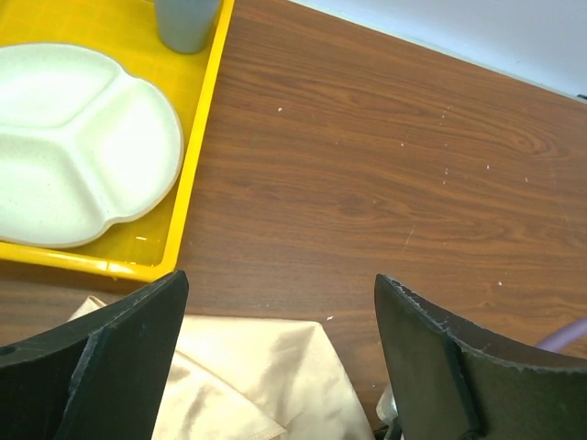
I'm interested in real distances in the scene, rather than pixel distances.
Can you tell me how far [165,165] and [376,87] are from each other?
1.159ft

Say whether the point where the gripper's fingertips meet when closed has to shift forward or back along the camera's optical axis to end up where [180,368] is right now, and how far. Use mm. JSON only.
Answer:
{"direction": "forward", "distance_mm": 182}

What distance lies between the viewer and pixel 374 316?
0.423 m

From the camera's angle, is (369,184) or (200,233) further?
(369,184)

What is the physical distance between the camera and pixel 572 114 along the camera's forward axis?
73.4 centimetres

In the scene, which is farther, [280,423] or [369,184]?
[369,184]

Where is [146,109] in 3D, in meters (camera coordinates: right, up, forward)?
(-0.158, 0.117, 0.367)

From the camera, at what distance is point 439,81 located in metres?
0.613

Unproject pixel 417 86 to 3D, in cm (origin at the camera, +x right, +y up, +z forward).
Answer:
(19.6, 22.6, 58.8)

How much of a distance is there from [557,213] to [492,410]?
0.686 meters

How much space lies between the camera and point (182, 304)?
14.5cm

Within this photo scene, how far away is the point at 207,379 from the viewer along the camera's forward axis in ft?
1.112

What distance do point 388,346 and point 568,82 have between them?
90.8cm

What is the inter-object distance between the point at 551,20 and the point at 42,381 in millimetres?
841

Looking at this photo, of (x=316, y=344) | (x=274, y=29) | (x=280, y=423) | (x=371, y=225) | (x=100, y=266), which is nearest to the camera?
(x=100, y=266)

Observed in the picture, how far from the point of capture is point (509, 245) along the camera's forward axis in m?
0.542

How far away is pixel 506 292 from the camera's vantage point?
1.668ft

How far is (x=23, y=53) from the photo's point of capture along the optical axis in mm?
349

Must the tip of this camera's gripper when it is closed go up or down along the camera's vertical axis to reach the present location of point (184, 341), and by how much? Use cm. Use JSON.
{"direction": "down", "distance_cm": 8.9}

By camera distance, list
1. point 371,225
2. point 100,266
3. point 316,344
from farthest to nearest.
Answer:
point 371,225, point 316,344, point 100,266

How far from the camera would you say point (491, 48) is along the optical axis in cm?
68.0

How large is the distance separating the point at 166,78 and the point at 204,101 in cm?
10.2

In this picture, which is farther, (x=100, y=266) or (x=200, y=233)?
(x=200, y=233)

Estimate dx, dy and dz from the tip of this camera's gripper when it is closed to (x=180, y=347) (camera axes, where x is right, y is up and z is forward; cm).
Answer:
(-10.5, -9.4, 18.9)

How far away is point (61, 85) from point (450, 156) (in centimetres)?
52.0

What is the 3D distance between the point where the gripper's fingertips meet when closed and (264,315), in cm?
24.4

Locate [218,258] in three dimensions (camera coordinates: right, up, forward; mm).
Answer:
(-86, -38, 382)
